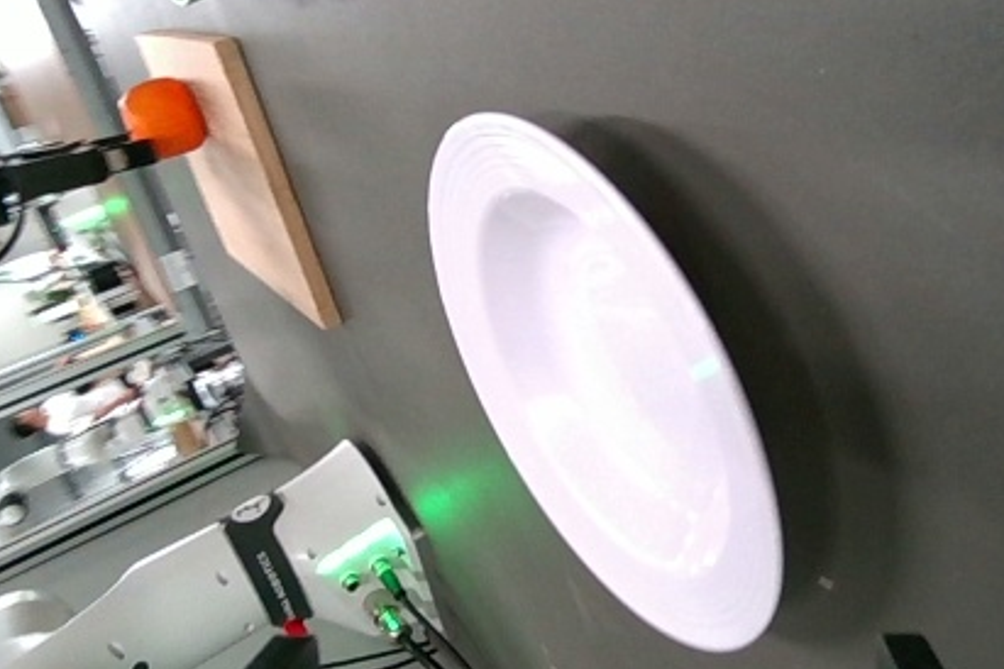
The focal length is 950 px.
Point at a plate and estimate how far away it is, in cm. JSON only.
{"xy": [599, 382], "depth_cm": 40.0}
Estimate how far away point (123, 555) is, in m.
1.278
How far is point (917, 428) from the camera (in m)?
0.264
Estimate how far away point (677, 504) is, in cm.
37.4
